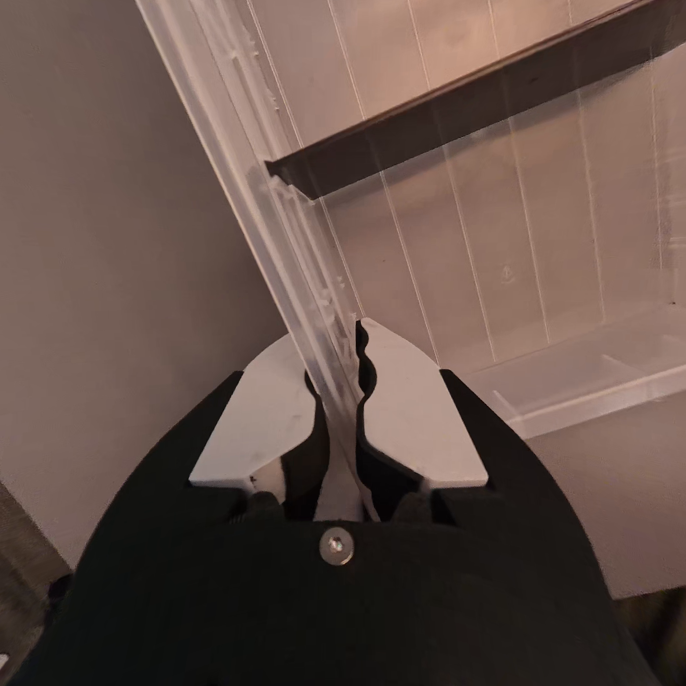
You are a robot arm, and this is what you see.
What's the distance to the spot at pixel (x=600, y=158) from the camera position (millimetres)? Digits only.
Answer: 154
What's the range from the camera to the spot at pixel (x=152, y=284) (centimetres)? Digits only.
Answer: 17.5
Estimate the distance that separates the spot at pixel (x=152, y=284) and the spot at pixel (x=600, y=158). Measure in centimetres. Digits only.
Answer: 25.8
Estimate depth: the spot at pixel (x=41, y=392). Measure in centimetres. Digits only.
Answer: 19.7
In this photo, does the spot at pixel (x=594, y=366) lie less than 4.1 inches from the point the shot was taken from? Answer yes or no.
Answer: no
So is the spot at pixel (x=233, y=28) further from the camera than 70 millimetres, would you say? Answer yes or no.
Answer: yes
